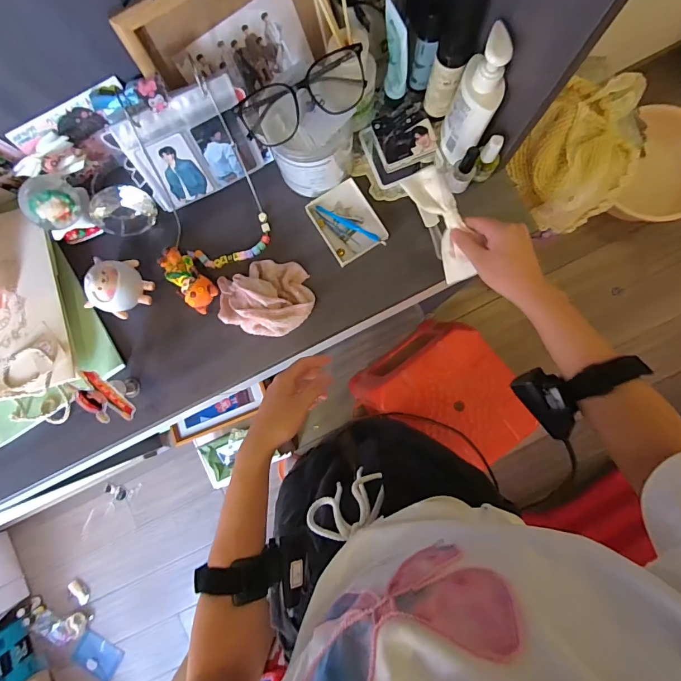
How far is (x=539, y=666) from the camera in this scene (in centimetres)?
18.1

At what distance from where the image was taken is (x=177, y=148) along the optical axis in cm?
46.1

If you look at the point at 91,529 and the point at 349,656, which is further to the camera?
the point at 91,529

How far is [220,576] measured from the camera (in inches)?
14.16

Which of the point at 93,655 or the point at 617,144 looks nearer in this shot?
the point at 617,144

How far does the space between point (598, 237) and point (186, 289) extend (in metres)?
1.248

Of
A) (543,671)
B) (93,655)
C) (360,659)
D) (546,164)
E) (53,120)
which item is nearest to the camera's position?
(543,671)

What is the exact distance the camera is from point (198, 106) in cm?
43.7

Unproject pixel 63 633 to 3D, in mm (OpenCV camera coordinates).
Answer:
(-833, 879, 1192)

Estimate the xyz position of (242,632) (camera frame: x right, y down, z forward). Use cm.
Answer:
(-8.4, 24.7, 34.2)

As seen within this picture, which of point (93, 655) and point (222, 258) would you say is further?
point (93, 655)

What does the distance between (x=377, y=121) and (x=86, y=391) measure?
48.3 cm

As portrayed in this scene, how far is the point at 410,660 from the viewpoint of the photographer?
0.199 m

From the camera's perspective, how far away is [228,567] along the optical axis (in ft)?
1.184

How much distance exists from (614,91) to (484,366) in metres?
0.624

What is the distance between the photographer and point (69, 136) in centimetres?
48.5

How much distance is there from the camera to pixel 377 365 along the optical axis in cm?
118.5

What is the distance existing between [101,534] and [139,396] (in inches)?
39.33

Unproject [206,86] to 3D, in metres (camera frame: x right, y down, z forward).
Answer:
(-0.143, -0.269, 0.424)

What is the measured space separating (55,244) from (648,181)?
151.5 cm

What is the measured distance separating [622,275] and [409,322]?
2.149 ft

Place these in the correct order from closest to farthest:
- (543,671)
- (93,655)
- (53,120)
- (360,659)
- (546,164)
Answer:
1. (543,671)
2. (360,659)
3. (53,120)
4. (546,164)
5. (93,655)

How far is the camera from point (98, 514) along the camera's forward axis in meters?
1.227
